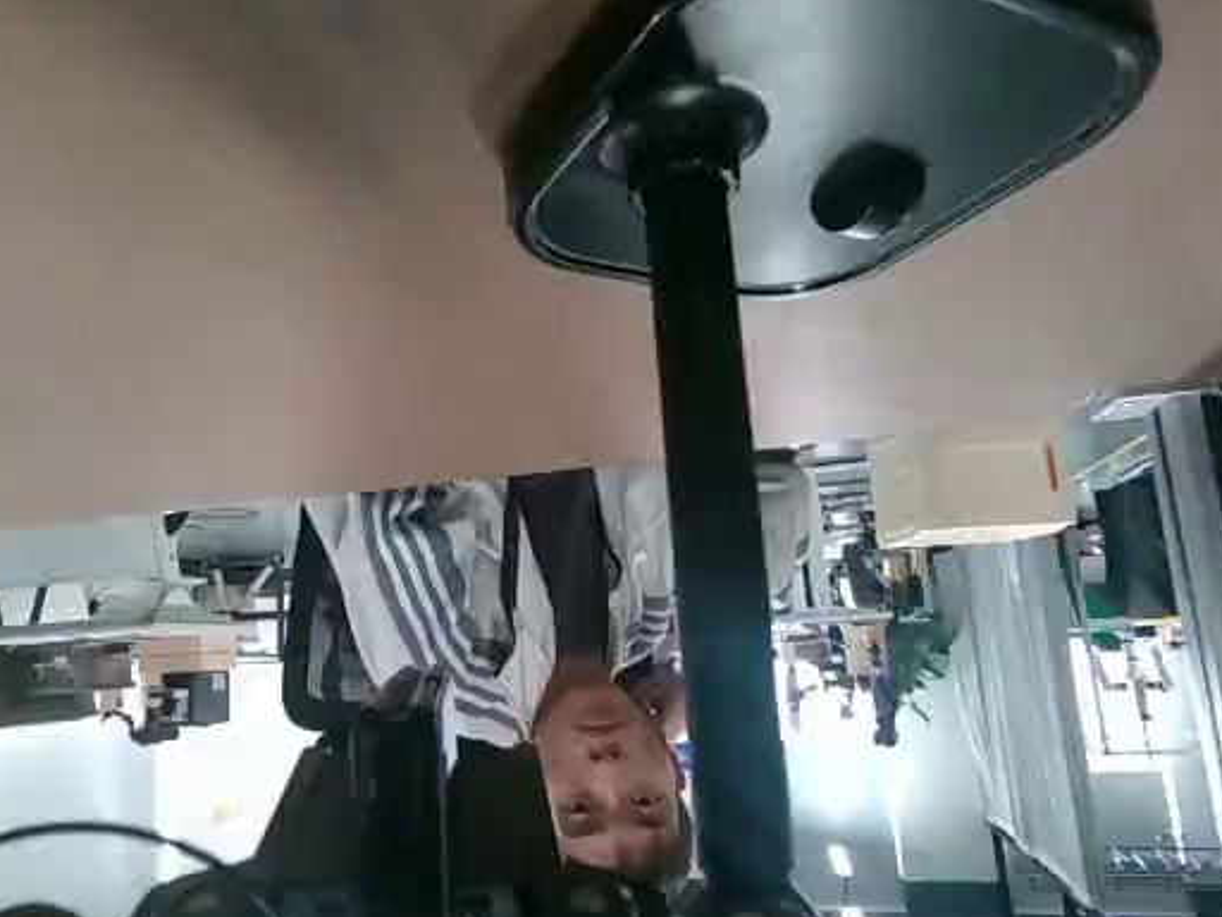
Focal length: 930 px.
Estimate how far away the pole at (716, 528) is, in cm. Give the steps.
Real span ≈ 1.8 cm
Edge pixels: (673, 533), (759, 525)
Span in the image = √((759 - 673)² + (533 - 525)²) = 86 px
Distance from the camera = focal length · real span / span in the image = 930 · 1.8 / 86 = 19.5 cm
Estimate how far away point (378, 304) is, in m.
0.334
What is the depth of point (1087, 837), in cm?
499.5
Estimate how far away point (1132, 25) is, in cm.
18.3
